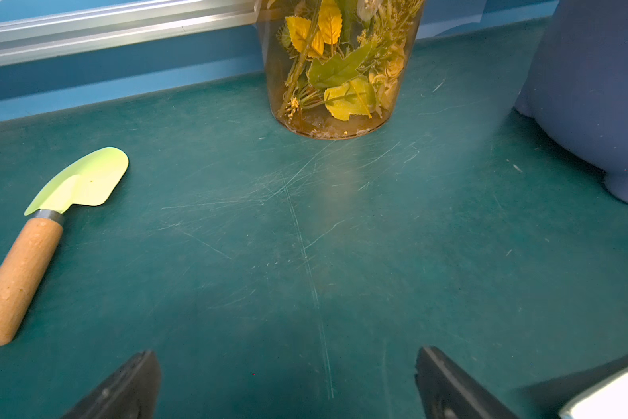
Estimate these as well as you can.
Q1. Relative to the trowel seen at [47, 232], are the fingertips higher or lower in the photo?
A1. The fingertips are lower in the photo.

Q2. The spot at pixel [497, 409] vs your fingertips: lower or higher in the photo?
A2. In the photo, the spot at pixel [497, 409] appears lower than the fingertips.

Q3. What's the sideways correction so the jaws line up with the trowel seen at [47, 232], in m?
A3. 0.174 m to the left.

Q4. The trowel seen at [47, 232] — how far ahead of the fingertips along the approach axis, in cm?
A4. Close to 9.6 cm.

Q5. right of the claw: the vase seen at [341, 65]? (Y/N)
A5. Y

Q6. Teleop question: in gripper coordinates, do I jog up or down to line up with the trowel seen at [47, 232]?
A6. Move the gripper down.

